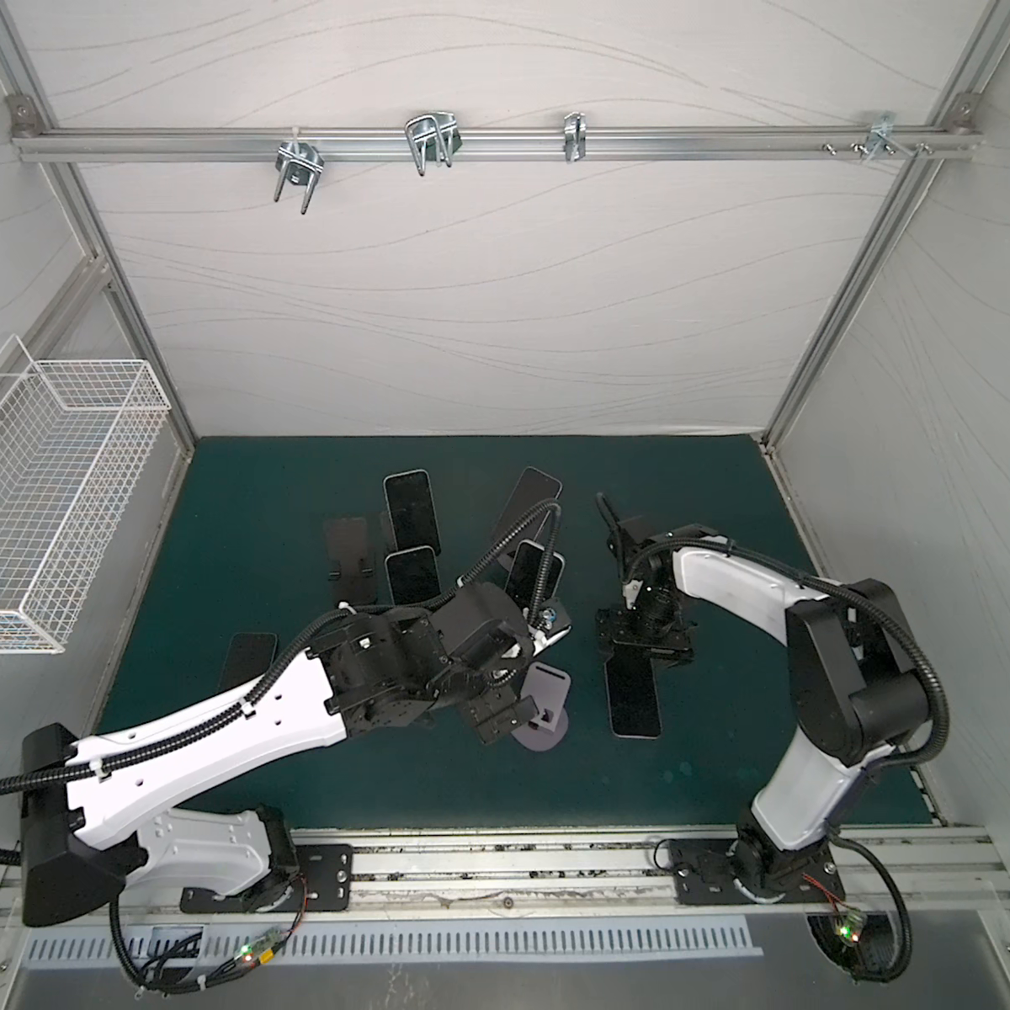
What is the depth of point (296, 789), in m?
0.819
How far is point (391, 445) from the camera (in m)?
1.233
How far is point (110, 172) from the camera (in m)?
0.876
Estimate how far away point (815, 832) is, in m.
0.626
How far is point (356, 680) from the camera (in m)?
0.465
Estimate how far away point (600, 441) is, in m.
1.263
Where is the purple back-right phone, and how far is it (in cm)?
(536, 494), 100.3 cm
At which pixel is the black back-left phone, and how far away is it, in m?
(409, 495), 0.959 m
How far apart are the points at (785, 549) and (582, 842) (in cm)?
63.1
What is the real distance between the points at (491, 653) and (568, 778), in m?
0.425
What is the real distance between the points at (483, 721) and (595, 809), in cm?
31.5
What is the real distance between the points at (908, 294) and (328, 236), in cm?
87.4
